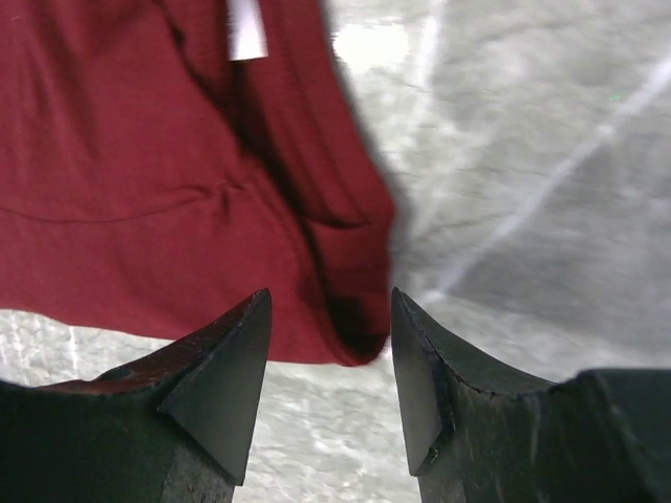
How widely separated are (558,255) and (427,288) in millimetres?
47

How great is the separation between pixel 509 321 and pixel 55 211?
0.235 meters

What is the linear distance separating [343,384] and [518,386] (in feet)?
0.474

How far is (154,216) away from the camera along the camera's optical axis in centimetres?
19.6

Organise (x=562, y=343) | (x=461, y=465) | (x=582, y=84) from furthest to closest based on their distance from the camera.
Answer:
(x=562, y=343) → (x=582, y=84) → (x=461, y=465)

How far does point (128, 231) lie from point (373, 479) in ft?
0.603

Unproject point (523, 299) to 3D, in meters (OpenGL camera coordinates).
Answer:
(0.063, -0.017, -0.144)

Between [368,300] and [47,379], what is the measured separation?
351 mm

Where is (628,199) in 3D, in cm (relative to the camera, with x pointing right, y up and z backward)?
(8.2, 1.4, -11.8)

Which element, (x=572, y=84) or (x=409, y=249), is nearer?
(x=572, y=84)

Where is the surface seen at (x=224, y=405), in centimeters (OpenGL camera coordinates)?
(-2.7, -3.6, -9.3)

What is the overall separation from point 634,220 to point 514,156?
3.9 cm

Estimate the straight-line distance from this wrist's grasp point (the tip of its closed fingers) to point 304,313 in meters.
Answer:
0.024

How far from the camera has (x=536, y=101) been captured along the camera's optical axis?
0.384 feet

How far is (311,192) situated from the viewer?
0.514 feet

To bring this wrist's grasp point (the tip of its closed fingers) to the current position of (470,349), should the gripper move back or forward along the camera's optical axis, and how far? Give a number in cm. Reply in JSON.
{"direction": "back", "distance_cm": 5.7}

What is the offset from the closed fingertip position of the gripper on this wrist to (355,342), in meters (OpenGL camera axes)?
(0.010, -0.021, -0.024)

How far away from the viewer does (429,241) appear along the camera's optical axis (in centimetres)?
15.0

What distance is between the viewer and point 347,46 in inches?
5.23

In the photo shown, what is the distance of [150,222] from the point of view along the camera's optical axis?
0.198m

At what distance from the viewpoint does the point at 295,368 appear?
21.1 cm

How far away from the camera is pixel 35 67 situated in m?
0.191

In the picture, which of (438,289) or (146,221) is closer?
(438,289)

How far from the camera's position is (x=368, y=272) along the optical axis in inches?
6.27

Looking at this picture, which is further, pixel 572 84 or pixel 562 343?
pixel 562 343

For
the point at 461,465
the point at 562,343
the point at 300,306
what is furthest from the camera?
the point at 300,306

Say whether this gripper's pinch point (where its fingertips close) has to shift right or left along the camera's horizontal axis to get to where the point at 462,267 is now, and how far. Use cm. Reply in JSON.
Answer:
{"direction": "right", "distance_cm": 4.8}
